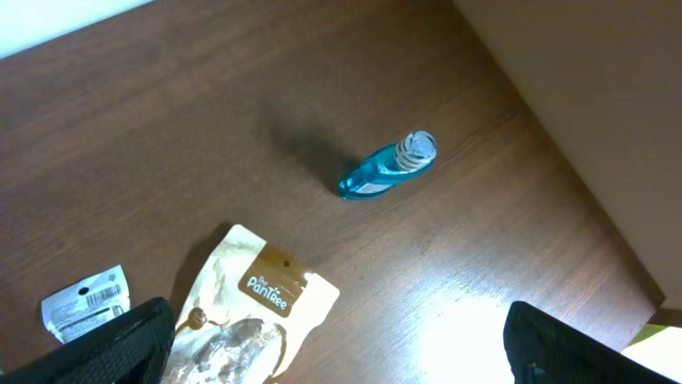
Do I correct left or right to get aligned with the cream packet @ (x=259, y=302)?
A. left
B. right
A
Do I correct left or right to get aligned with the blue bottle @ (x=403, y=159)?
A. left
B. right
B
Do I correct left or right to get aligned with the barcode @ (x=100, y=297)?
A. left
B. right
A
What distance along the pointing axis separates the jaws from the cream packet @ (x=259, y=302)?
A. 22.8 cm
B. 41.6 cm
A
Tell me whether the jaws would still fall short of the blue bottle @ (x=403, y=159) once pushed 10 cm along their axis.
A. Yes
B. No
A
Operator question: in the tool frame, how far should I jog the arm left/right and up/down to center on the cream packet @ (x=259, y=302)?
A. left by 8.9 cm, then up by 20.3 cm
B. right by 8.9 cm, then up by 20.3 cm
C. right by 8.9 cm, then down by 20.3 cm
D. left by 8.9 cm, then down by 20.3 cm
D
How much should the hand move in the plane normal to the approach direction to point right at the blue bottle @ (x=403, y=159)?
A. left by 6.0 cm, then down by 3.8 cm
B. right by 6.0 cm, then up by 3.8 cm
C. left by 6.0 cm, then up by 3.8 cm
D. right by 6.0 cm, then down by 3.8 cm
D
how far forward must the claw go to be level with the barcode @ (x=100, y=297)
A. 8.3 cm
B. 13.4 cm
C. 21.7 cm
C
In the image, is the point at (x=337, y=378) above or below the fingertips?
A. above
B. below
B
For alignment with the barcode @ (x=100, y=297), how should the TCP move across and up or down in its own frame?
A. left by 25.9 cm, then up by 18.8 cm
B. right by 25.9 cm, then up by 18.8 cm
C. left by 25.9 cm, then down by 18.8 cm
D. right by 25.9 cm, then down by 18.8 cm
C
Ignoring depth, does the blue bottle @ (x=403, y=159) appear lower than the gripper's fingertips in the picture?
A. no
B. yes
A
